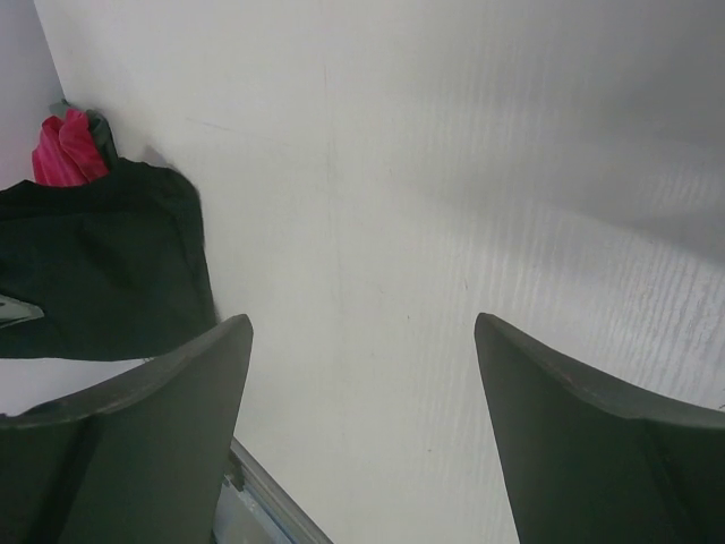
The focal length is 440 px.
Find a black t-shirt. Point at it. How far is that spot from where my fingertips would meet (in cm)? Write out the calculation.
Where the fingertips would meet: at (365, 319), depth ≈ 14.9 cm
Black t-shirt: at (104, 254), depth ≈ 42.7 cm
Forward = object depth − fingertip depth = 42.7 − 14.9 = 27.8 cm
Right of the fingertips ≈ -26.1 cm
Down from the fingertips ≈ -2.9 cm
Distance = √(forward² + right² + down²) = √(27.8² + (-26.1)² + (-2.9)²) = 38.2 cm
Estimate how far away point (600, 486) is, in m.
0.071
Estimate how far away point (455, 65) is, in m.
0.193
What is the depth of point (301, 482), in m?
0.500
